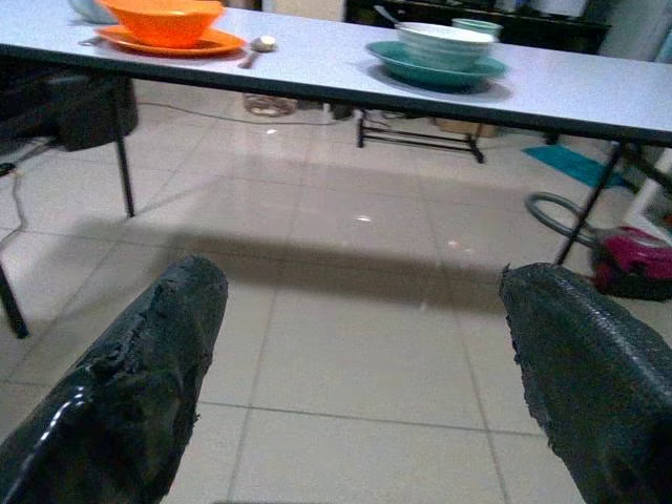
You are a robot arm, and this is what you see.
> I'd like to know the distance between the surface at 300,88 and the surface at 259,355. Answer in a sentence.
The actual distance between the surface at 300,88 and the surface at 259,355 is close to 0.619 m.
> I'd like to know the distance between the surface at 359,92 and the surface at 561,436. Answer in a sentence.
The actual distance between the surface at 359,92 and the surface at 561,436 is close to 0.530 m.
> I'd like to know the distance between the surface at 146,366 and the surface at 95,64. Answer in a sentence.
The actual distance between the surface at 146,366 and the surface at 95,64 is close to 0.648 m.
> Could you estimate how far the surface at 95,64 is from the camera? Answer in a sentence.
The surface at 95,64 lies at roughly 0.576 m from the camera.
